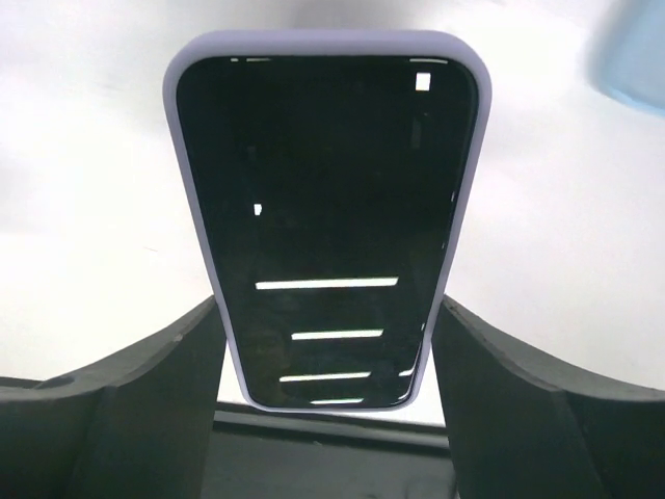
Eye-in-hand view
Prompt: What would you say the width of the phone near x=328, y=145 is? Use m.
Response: Around 0.08 m across.

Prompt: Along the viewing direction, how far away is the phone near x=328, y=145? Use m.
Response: It's roughly 0.10 m from the lens.

